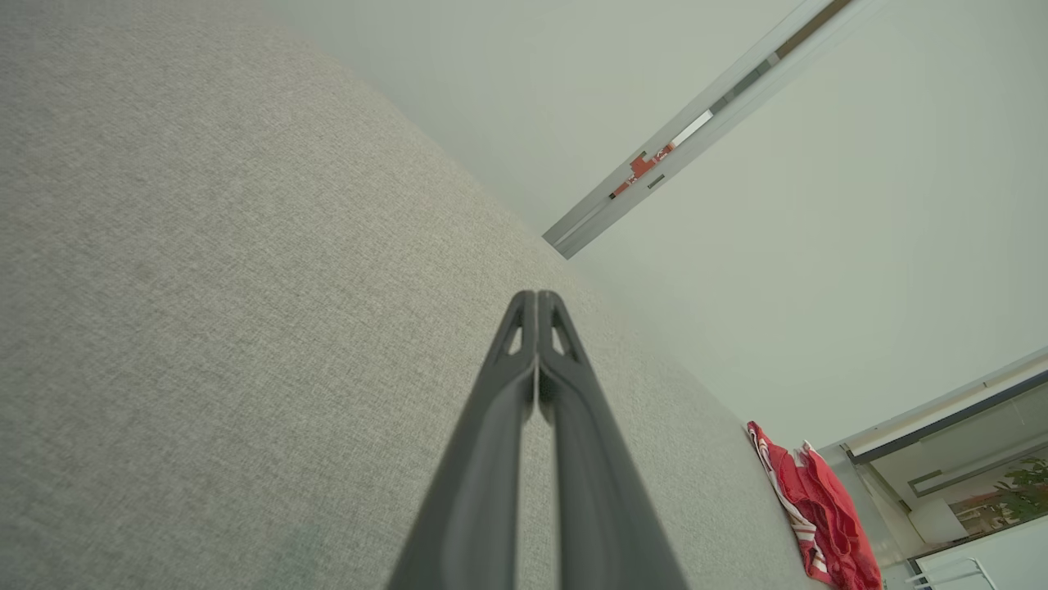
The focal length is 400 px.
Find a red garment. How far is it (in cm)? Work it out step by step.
Position in the image: (809, 488)
Opposite edges: (789, 516), (847, 492)
Size in the image = sqrt((847 - 789)**2 + (516 - 492)**2) = 63 px
Physical size ~ 8.0 cm
Depth = focal length * physical size / size in the image = 400 * 8.0 / 63 = 50.8 cm
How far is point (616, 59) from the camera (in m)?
0.66
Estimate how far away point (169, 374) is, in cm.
15.3
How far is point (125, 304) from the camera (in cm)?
15.5
